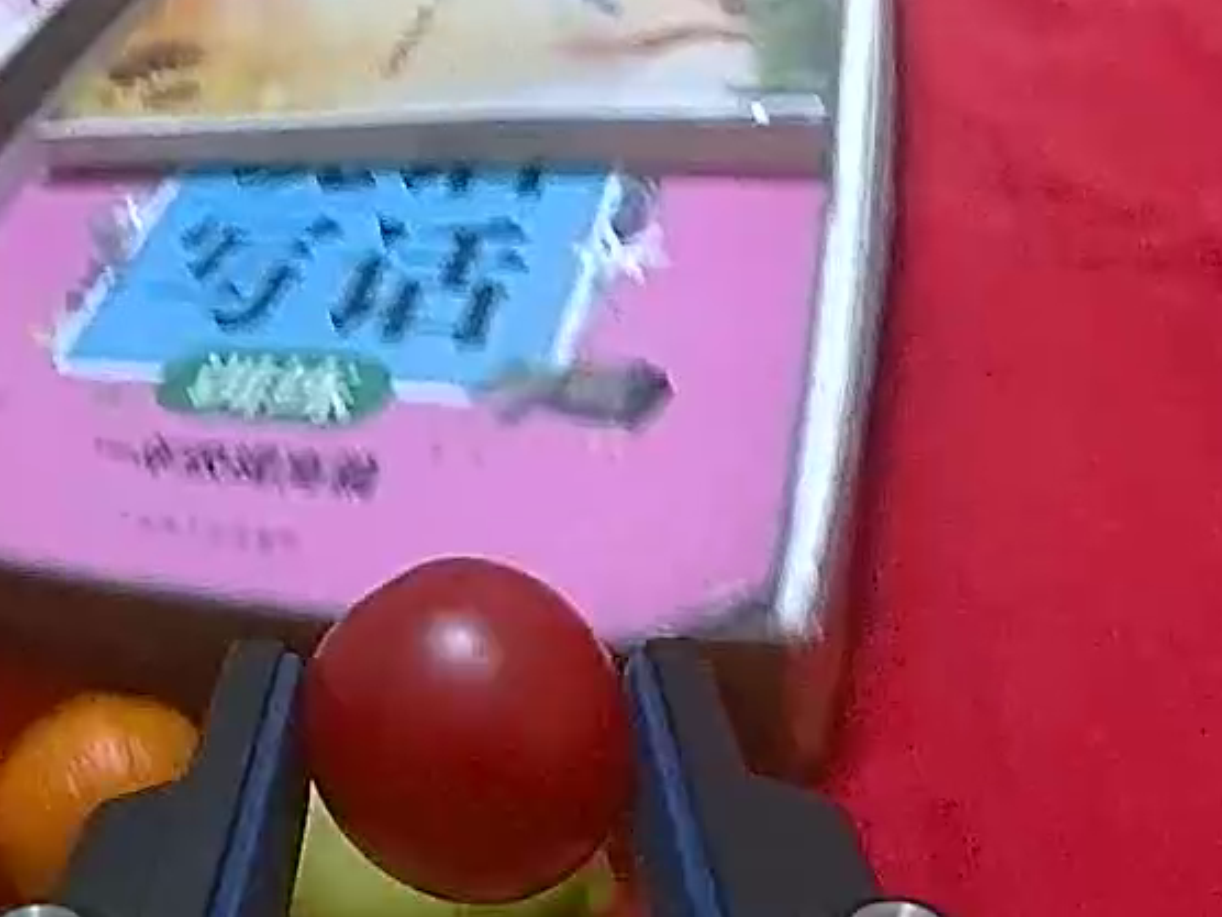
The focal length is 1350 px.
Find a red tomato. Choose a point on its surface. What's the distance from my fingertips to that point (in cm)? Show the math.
Where the fingertips would meet: at (485, 702), depth ≈ 12.9 cm
Red tomato: at (469, 753), depth ≈ 10.8 cm
Forward = object depth − fingertip depth = 10.8 − 12.9 = -2.1 cm
Right of the fingertips ≈ -0.1 cm
Down from the fingertips ≈ -0.2 cm
Distance = √(forward² + right² + down²) = √((-2.1)² + (-0.1)² + (-0.2)²) = 2.1 cm
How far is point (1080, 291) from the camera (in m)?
0.247
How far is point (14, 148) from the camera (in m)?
0.351
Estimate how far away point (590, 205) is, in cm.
30.0
